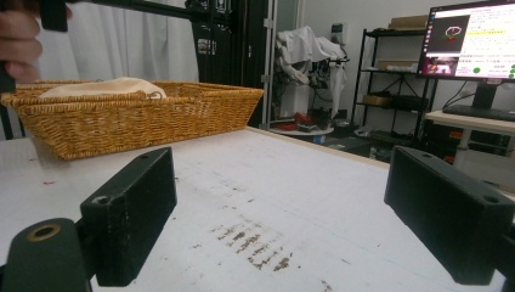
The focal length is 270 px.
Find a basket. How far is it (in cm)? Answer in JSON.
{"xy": [88, 125], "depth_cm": 34.2}
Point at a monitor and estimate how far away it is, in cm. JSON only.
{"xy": [469, 38], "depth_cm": 126.1}
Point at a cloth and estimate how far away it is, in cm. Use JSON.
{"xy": [124, 85], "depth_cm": 45.9}
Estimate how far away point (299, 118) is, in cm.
294.5
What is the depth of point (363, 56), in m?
2.987
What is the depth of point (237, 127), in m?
0.559
